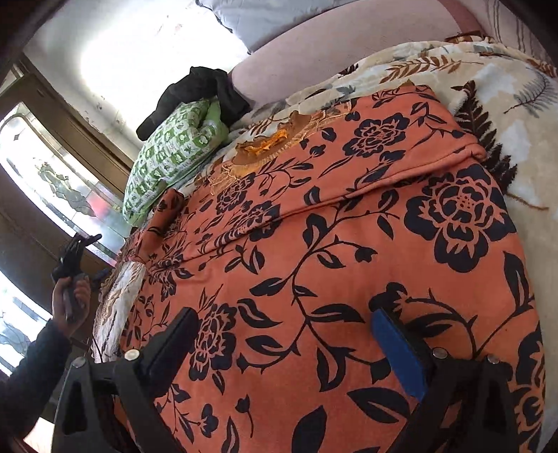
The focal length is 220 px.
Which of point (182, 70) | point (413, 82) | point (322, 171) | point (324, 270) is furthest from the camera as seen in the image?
point (182, 70)

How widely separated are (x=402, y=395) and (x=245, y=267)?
0.480 feet

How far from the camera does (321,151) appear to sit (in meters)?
0.228

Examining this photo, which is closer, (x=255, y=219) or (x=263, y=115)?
(x=255, y=219)

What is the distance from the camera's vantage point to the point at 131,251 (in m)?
0.617

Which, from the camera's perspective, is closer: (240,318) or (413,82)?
(240,318)

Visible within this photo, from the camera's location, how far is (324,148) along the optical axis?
0.228 metres

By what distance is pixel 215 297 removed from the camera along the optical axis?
0.594 feet

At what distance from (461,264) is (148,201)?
764 millimetres

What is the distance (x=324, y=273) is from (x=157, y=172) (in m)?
0.609

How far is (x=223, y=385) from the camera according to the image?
0.117 meters

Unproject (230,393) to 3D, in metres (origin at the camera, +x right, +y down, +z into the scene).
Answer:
(-0.033, 0.109, 0.109)

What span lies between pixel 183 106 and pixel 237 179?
1.503 feet

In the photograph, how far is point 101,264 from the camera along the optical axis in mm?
854

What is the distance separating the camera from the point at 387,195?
14.1cm

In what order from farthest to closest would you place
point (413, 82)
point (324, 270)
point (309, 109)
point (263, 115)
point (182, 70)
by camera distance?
point (182, 70)
point (263, 115)
point (309, 109)
point (413, 82)
point (324, 270)

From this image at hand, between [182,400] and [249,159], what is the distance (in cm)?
35.0

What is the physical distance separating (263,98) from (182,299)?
0.505 m

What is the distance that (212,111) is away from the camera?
0.569 m

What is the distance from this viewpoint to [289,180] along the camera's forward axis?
222 millimetres

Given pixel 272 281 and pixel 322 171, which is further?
pixel 322 171

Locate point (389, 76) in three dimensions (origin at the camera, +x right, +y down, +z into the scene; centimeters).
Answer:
(19.1, -27.2, 28.0)

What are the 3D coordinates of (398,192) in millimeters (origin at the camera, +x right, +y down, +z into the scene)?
(84, -25, 136)
